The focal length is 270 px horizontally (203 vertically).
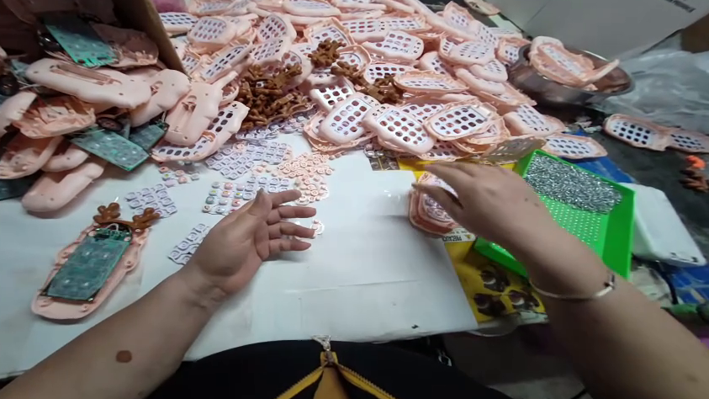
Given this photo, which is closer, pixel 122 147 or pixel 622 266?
pixel 122 147

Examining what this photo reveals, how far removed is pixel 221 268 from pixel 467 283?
0.283 meters

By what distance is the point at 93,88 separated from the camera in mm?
236

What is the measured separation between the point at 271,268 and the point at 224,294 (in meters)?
0.068

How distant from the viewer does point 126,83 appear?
0.852 feet

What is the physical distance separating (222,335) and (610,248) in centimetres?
47.7

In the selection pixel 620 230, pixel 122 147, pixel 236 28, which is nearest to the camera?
pixel 122 147

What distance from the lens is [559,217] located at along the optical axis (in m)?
0.440

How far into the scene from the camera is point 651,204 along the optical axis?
47.5 cm

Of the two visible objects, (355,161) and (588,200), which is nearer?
(355,161)

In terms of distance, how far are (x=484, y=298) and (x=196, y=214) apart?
1.177 ft

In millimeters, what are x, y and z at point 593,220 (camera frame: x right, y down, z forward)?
(326, 33, 453)

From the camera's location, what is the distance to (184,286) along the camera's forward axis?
0.691 ft

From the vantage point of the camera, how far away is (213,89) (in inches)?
11.89

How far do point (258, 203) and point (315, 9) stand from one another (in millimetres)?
493

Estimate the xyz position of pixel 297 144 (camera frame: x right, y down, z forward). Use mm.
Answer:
(-86, -108, 382)

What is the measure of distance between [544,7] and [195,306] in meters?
1.129

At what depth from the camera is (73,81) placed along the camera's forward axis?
0.223m

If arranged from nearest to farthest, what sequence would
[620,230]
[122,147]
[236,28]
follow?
1. [122,147]
2. [236,28]
3. [620,230]

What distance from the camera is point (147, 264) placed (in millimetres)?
266

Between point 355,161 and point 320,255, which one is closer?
point 320,255

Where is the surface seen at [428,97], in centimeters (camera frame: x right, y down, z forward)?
(11.4, -21.5, 42.7)

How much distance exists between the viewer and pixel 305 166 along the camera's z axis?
0.368 meters
